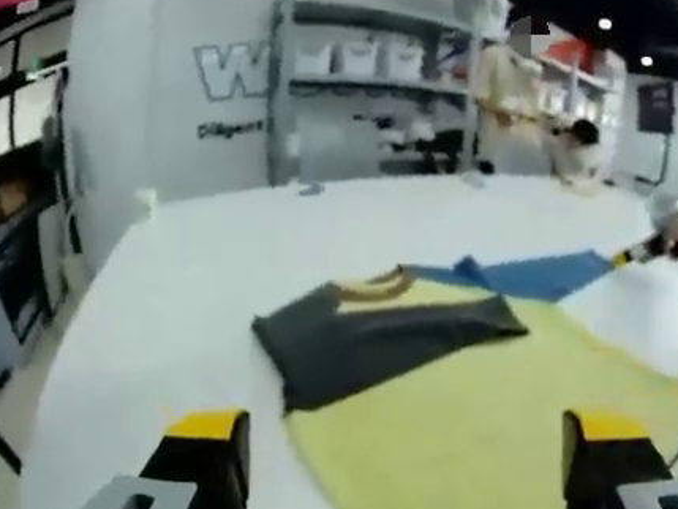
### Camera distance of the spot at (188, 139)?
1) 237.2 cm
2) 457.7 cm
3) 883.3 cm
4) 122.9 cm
1)

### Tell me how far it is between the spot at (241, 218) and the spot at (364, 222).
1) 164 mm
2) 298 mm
2)

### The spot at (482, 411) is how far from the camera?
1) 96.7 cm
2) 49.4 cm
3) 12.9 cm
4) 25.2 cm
4)

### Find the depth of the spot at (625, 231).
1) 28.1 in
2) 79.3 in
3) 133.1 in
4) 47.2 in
1)

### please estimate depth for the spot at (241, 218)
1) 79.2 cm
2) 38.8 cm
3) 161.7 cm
1)

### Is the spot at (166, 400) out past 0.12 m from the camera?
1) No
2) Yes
2)

